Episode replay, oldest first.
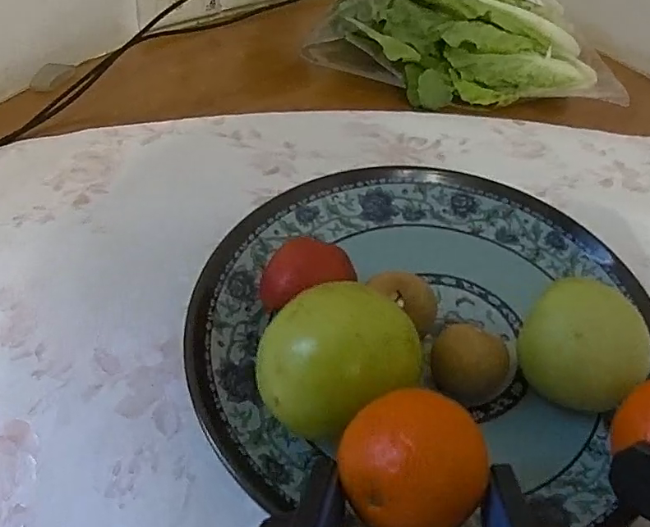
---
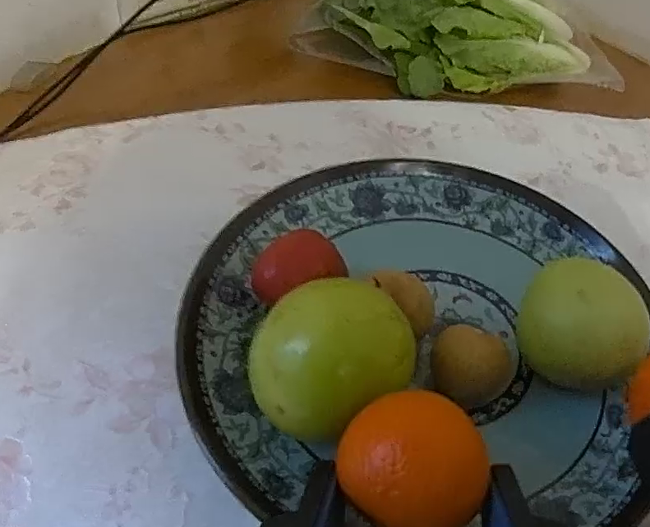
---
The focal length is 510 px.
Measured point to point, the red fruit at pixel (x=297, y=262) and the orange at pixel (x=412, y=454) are eight centimetres apart.
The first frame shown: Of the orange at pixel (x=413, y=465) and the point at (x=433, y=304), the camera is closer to the orange at pixel (x=413, y=465).
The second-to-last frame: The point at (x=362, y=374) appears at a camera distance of twelve centimetres.
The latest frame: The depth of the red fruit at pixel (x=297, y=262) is sixteen centimetres.
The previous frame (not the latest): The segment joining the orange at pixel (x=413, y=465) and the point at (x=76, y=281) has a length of seventeen centimetres.
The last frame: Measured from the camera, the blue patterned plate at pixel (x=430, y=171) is twenty-two centimetres away.
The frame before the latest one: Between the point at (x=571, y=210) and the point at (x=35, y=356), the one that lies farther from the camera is the point at (x=571, y=210).
